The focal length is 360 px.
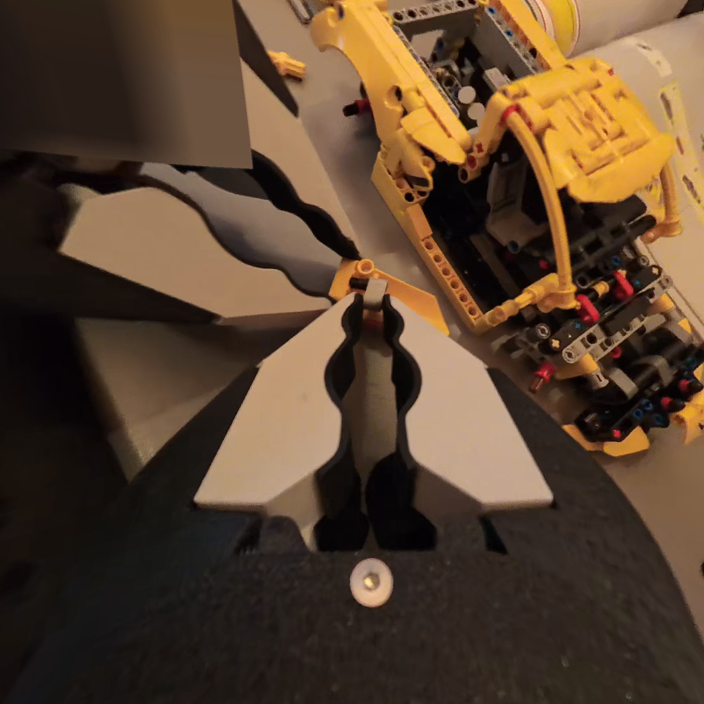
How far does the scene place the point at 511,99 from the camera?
13.2 centimetres

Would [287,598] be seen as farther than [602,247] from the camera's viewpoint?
No

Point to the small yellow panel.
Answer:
[406,295]

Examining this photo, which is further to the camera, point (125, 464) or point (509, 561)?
point (125, 464)

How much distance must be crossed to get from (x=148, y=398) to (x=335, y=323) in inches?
3.40

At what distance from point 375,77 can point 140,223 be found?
0.125 m

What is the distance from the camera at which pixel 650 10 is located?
0.236 meters

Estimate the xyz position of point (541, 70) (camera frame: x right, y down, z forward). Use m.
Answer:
(0.099, -0.146, 0.172)

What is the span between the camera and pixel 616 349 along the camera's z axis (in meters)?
0.178

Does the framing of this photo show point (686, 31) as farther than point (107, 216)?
Yes

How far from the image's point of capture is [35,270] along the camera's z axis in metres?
0.080

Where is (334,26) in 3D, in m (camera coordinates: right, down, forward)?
(-0.007, -0.148, 0.157)

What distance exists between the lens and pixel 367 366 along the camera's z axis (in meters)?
0.166

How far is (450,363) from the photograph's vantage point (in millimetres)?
95

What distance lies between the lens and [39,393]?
0.130 meters

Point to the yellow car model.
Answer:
(528,169)

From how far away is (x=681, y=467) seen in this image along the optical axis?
180 mm

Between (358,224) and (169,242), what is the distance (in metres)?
0.107
